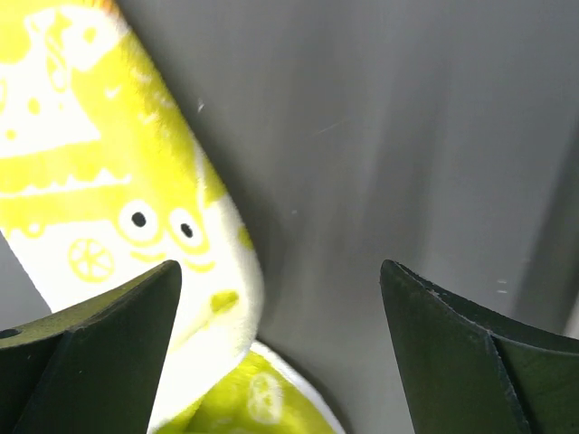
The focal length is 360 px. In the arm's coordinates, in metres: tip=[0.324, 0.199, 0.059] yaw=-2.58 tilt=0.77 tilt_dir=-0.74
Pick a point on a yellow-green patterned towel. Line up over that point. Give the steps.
Yellow-green patterned towel: pixel (82, 173)
Going straight down, the gripper lands at: (302, 246)
Gap right in the picture ≈ -0.131 m
Gap up in the picture ≈ 0.039 m
Picture right, in the arm's axes = (cos(yaw), sin(yaw)) = (cos(-2.58), sin(-2.58)) = (-0.846, -0.533)
Picture up, in the arm's axes = (-sin(yaw), cos(yaw)) = (0.533, -0.846)
Move = gap right · picture right + gap up · picture up = -0.131 · (-0.846, -0.533) + 0.039 · (0.533, -0.846) = (0.132, 0.037) m
New position = tip + move = (0.324, 0.199) + (0.132, 0.037) = (0.456, 0.236) m
Distance to move = √(0.132² + 0.037²) = 0.137 m
Lined up already (within 0.02 m)? 0.137 ≥ 0.02, so no
